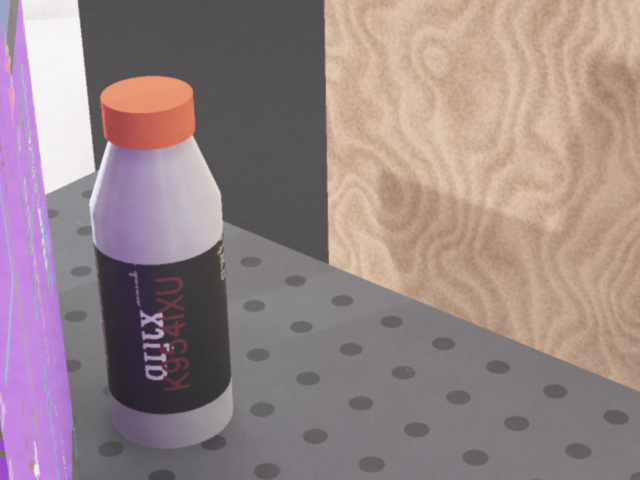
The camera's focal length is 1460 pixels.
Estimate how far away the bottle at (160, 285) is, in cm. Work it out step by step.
Actual size: about 13.2 cm
Edges: (146, 77), (172, 447)
Size in the image = sqrt((172 - 146)^2 + (447 - 77)^2) = 371 px
Distance from the camera = focal length * actual size / size in the image = 1460 * 13.2 / 371 = 51.9 cm
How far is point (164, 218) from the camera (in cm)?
47.8
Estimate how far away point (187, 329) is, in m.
0.499
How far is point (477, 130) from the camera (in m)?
0.796
